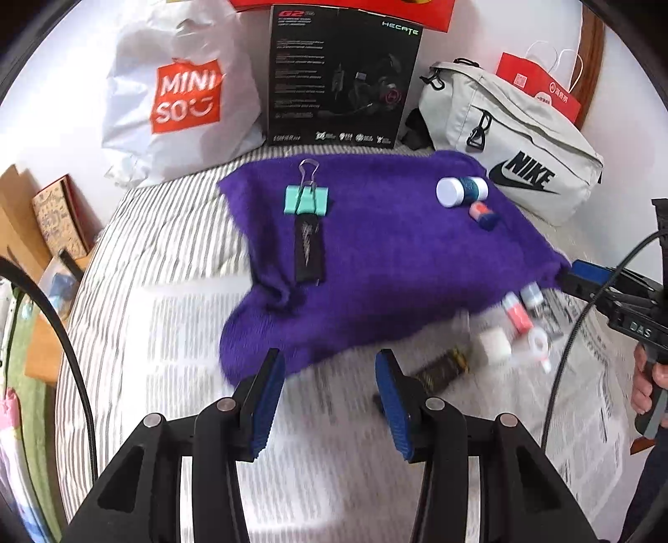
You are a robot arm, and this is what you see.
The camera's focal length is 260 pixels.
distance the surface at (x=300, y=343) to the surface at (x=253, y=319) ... 3.0 cm.
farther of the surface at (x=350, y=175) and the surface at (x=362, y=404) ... The surface at (x=350, y=175).
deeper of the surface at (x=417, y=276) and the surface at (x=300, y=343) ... The surface at (x=417, y=276).
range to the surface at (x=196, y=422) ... 6.4 cm.
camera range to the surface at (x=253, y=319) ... 14.2 cm.
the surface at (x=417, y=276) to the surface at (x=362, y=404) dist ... 11.9 cm.
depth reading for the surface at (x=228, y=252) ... 21.9 cm.
